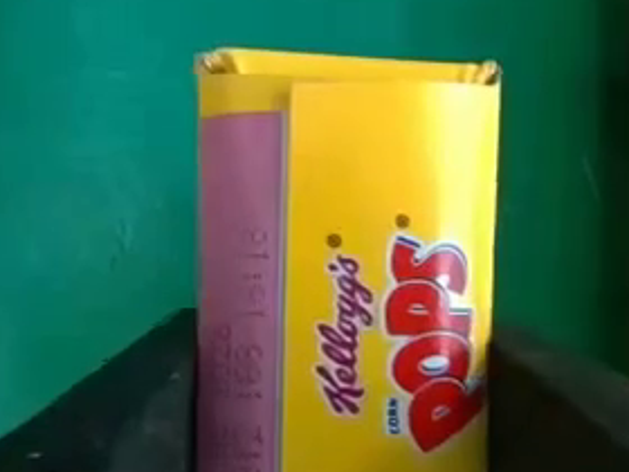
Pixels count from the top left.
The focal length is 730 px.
[INFO] camera-to-pixel [198, 421] distance: 9 cm
[INFO] pixel [517, 198] depth value: 22 cm
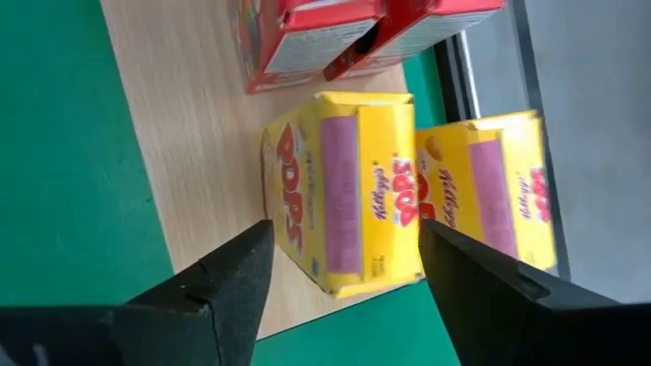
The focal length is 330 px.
[INFO] camera-to-pixel [527, 283] distance: 6 cm
[INFO] pixel [505, 344] depth value: 7 cm
